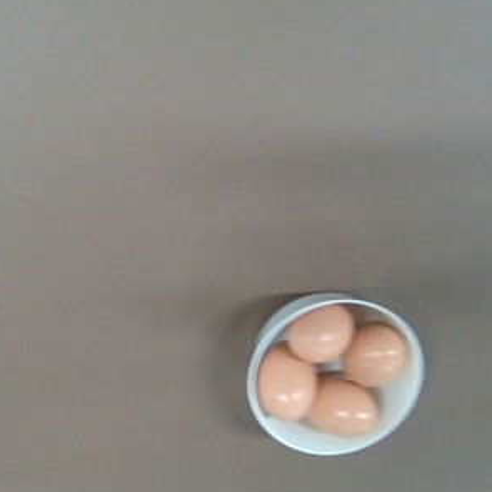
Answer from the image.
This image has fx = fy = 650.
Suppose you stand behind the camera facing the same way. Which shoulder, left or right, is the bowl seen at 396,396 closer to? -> right
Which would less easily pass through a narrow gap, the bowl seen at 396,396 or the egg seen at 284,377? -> the bowl
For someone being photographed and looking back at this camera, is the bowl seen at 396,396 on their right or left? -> left
